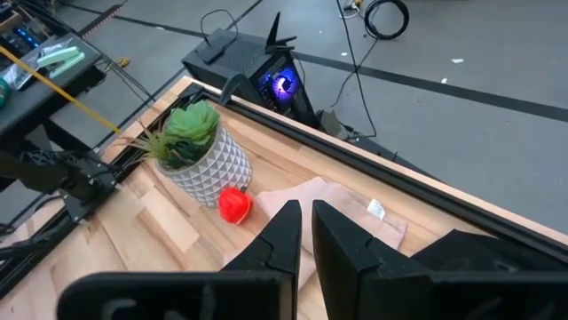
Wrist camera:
Point <153, 33> farther than the potted plant at <189, 145> by, in metres? Round it.

Approx. 3.4 m

How far is point <335, 70> away from the beige cloth at <355, 210>, in metres? Round it.

Approx. 1.8 m

What depth would a depth sensor at the camera report for the red produce at <236, 206>, in metres? Round it.

Approx. 0.5 m

Estimate, in the real 3D scene, the distance from point <153, 33> to the red produce at <236, 206>. [metres] Round it.

Approx. 4.1 m

How far away does the beige cloth at <355, 210> sit from the point where this was shot, in metres? Round it.

Approx. 0.4 m

What's farther from the viewpoint: point <398, 123> or point <291, 39>?

Point <398, 123>

Give me the depth of point <64, 265>. [metres] Round it.

Approx. 0.6 m

